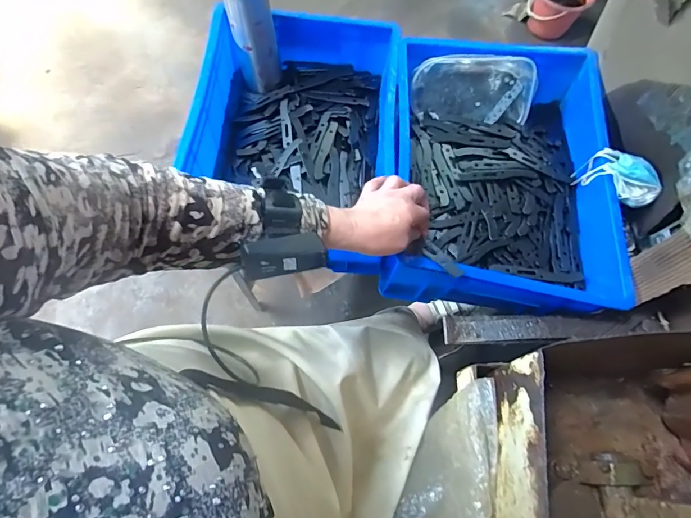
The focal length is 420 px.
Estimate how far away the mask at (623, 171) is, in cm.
58.1
